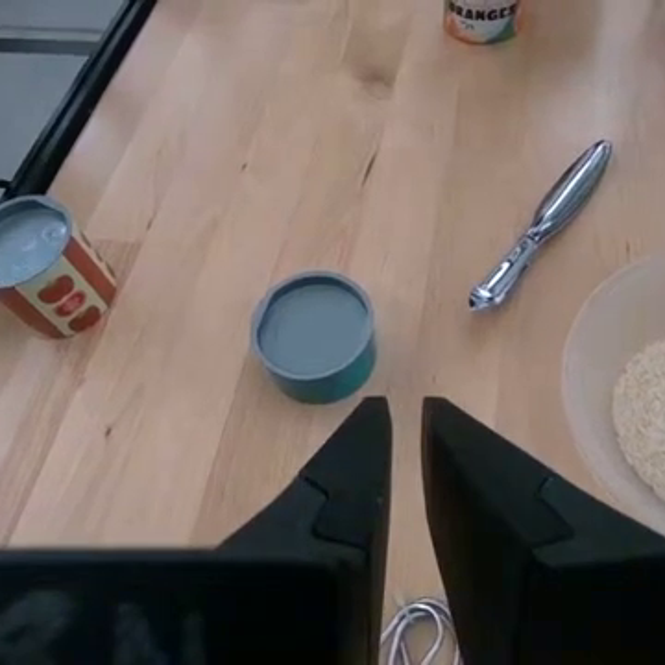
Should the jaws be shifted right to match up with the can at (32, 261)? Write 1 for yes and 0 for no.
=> 0
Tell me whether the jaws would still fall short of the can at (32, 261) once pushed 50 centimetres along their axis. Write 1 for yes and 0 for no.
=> 0
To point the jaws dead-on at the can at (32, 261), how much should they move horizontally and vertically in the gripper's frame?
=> left 18.6 centimetres / down 2.3 centimetres
